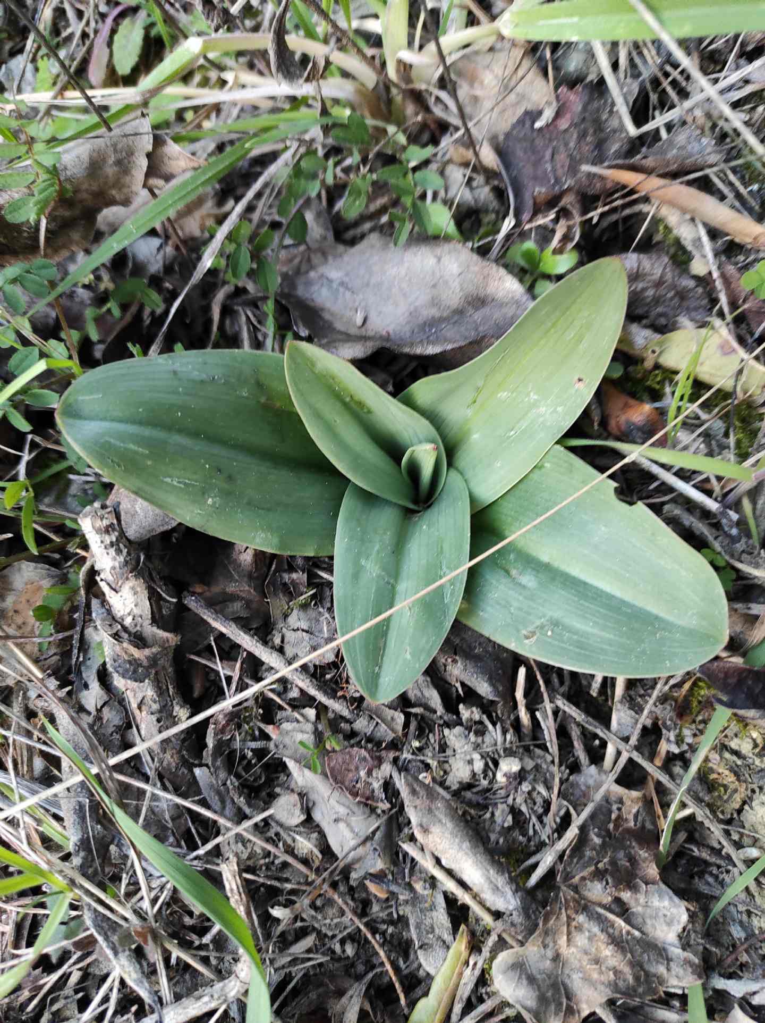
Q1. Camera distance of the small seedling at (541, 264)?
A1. 24.0 centimeters

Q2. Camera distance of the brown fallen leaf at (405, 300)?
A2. 24.1 centimeters

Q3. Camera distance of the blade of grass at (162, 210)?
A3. 22.3 centimeters

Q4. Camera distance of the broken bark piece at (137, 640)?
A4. 22.9 centimeters

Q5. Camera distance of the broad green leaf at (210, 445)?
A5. 20.1 centimeters

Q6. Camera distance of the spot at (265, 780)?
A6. 23.4 centimeters

